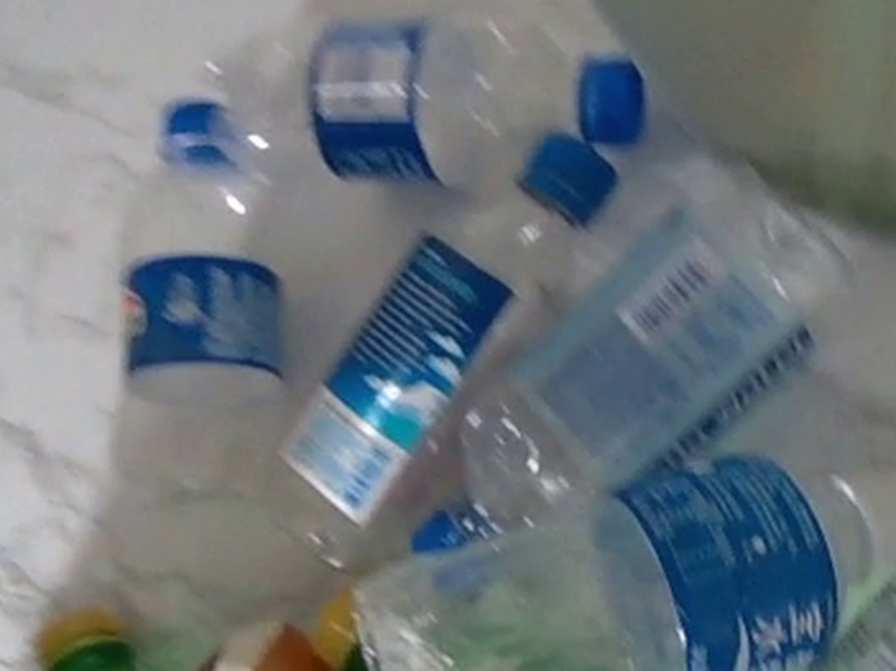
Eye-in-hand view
[request] Tell me the width of the cap at column 570, row 177 in the real world. (in centimeters)
[reply] Around 2.8 centimetres, I'd say.
[request] The white-labelled bottle at column 366, row 450 and the cap at column 570, row 177: distance in centimeters?
[reply] Looks like 11.2 centimetres.
